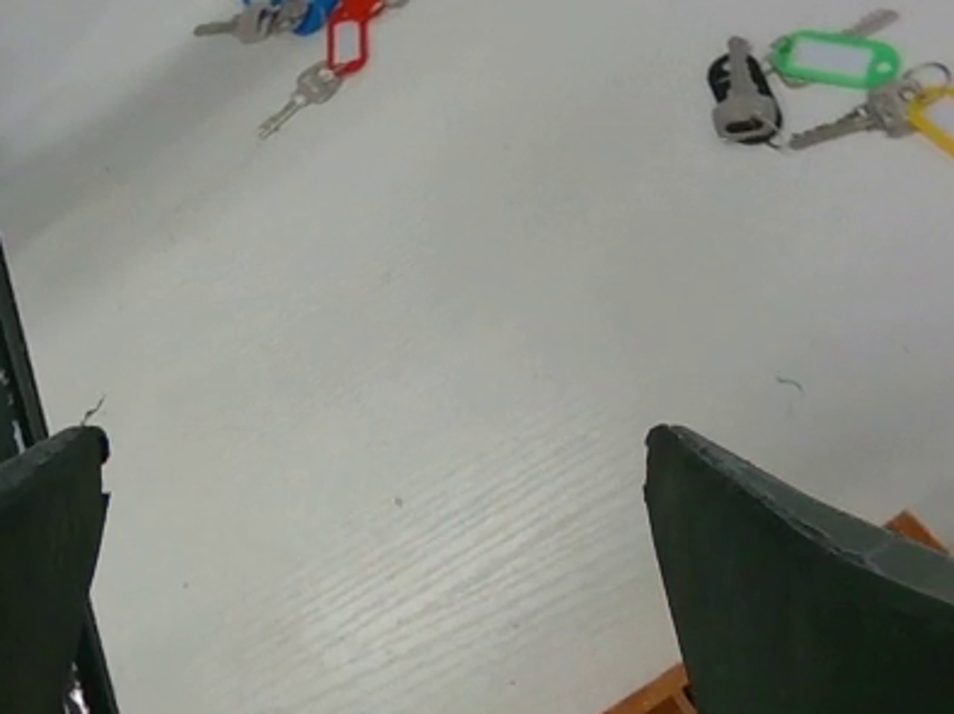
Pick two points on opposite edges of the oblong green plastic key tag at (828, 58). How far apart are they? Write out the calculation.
Actual span ≈ 5.0 cm
Edge pixels: (774, 50), (901, 69)
Span in the image = √((901 − 774)² + (69 − 50)²) = 128 px
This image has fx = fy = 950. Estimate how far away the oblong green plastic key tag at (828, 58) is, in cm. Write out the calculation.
Depth = focal length × actual span ÷ span in the image = 950 × 5.0 ÷ 128 = 37.1 cm
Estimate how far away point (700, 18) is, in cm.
42.7
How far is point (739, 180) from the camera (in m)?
0.390
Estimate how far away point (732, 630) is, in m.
0.113
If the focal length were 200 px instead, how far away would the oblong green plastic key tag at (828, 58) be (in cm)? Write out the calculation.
Depth = focal length × actual span ÷ span in the image = 200 × 5.0 ÷ 128 = 7.8 cm
